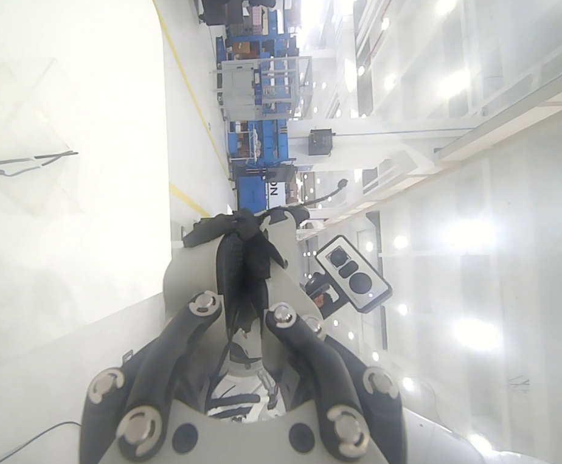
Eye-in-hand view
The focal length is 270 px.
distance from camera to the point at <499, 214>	4475 millimetres
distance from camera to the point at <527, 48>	4000 millimetres
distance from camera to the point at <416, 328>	5568 millimetres
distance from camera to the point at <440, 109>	5014 millimetres
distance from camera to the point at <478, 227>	4715 millimetres
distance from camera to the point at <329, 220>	7033 millimetres
